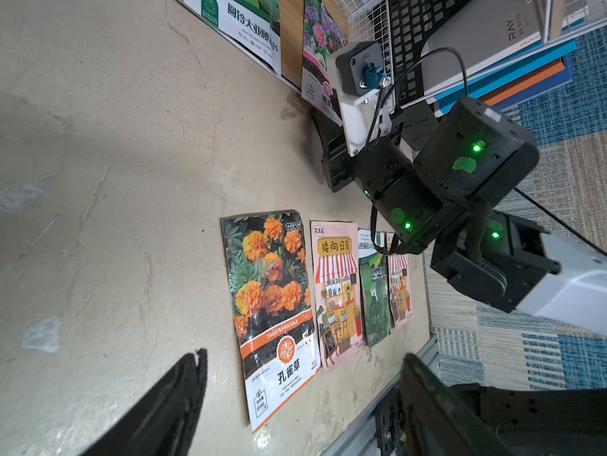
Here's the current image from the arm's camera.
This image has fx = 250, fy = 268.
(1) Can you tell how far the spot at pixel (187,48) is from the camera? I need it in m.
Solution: Looks like 0.213 m.
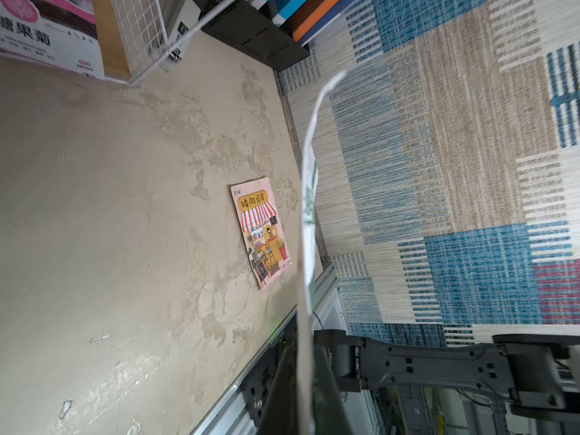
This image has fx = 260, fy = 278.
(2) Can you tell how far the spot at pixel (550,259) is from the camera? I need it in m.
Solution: Looks like 0.473 m.
